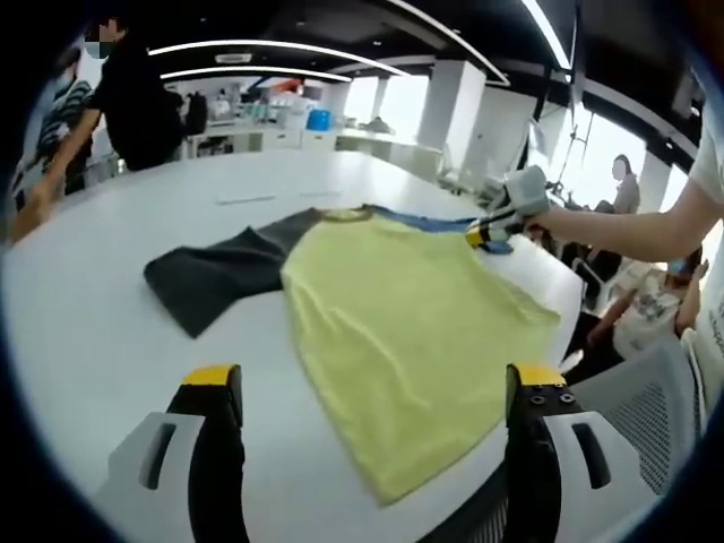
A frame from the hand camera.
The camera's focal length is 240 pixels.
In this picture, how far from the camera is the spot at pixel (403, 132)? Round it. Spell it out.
four hundred ninety centimetres
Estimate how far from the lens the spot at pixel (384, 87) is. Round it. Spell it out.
four hundred ninety-five centimetres
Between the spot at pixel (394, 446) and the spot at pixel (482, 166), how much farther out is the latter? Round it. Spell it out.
four hundred fifteen centimetres
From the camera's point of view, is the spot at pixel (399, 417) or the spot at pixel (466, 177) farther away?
the spot at pixel (466, 177)
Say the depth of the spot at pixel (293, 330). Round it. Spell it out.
twenty-two centimetres
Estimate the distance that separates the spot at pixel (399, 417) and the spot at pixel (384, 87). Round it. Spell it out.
six hundred seventy-two centimetres
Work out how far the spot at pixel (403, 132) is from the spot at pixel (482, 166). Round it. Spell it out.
one hundred ninety-six centimetres
